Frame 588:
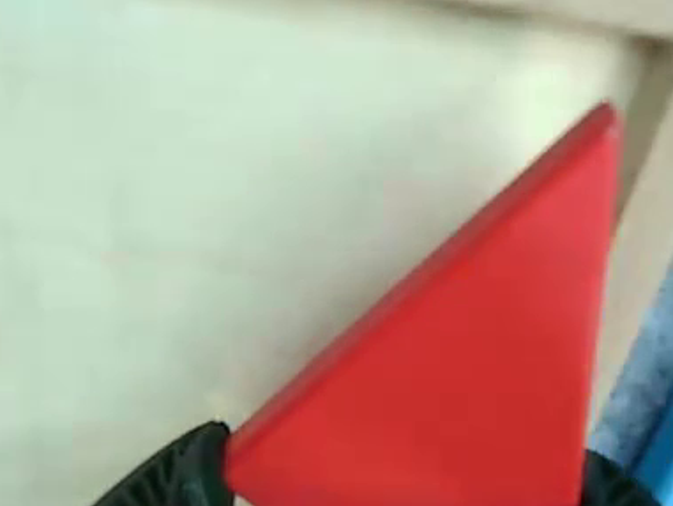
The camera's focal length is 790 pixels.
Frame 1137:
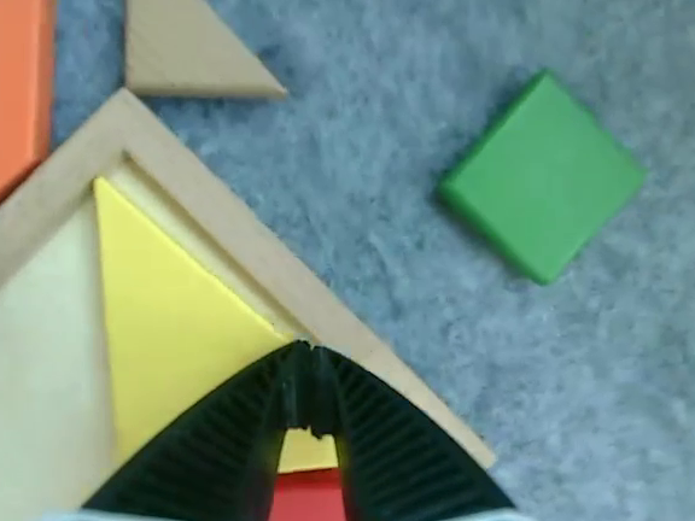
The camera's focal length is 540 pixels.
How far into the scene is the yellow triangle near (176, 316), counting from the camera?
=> 117 millimeters
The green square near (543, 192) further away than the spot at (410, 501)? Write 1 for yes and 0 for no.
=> 1
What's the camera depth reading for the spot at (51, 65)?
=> 117 millimeters
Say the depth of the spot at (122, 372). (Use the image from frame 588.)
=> 120 millimeters
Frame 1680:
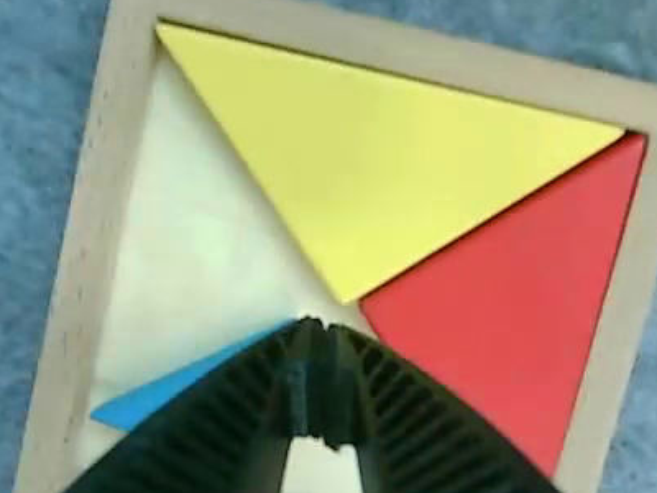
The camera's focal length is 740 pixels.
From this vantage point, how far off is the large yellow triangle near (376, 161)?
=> 149 millimeters
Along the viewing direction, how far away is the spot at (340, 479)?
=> 169 millimeters
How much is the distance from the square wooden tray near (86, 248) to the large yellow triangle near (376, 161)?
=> 63 millimeters
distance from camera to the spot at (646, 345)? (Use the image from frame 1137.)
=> 140 millimeters
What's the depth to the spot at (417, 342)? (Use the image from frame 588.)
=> 89 millimeters
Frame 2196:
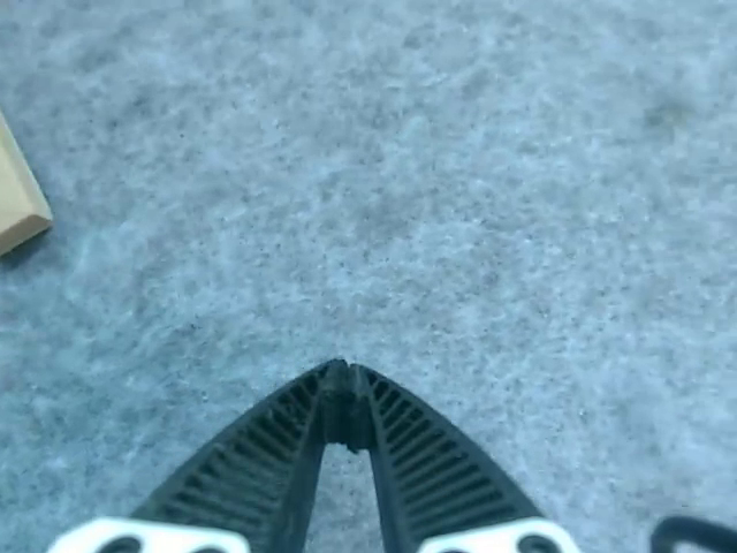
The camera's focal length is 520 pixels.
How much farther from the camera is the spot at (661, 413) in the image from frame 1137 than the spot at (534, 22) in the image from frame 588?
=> 47 millimeters
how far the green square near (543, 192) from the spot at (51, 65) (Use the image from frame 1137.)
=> 111 millimeters
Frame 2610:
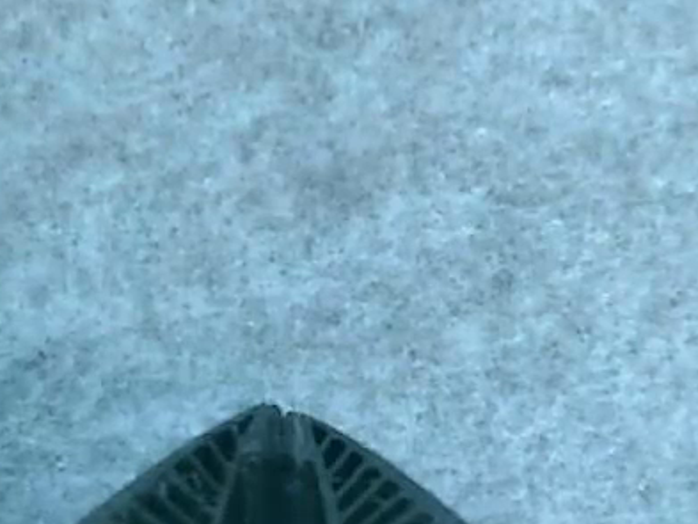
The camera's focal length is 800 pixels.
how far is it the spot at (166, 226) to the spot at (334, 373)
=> 39 millimeters
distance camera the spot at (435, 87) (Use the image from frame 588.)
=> 100 millimeters
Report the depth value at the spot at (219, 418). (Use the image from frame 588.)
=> 125 millimeters
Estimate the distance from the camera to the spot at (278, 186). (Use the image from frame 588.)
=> 106 millimeters
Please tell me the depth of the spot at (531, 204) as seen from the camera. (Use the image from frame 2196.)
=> 139 millimeters
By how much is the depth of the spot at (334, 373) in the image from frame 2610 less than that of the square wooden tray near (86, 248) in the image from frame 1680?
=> 23 millimeters
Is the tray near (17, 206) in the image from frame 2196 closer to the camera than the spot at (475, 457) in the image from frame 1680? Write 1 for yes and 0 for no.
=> 0
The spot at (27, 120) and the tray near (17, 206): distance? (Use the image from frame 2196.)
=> 30 millimeters
